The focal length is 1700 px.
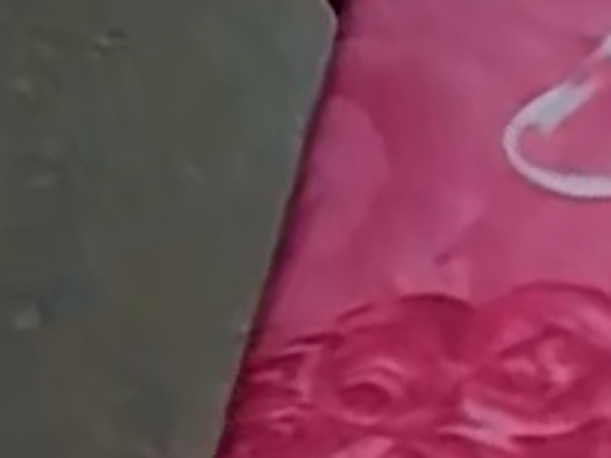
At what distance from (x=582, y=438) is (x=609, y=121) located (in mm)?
164

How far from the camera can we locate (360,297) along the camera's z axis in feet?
1.816

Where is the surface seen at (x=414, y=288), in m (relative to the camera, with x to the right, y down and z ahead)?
(0.036, 0.020, 0.558)

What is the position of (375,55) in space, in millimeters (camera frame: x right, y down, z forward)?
(27, -68, 671)

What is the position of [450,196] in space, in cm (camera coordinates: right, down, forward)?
(5.0, -1.1, 59.2)

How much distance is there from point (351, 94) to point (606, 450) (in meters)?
0.216

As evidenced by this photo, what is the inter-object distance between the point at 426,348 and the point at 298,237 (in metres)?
0.074

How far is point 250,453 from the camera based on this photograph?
0.516 m

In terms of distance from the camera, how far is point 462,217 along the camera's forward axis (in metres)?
0.580

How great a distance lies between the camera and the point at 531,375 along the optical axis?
51.3 centimetres

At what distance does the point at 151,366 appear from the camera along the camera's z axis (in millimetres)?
1376

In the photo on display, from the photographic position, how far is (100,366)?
138.7 cm

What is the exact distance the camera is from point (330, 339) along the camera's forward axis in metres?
0.547

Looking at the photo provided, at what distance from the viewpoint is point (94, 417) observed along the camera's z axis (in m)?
1.373

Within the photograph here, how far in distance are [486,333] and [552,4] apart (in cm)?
21.7

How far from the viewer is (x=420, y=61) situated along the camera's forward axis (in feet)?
2.192

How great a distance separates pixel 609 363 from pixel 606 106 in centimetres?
14.5
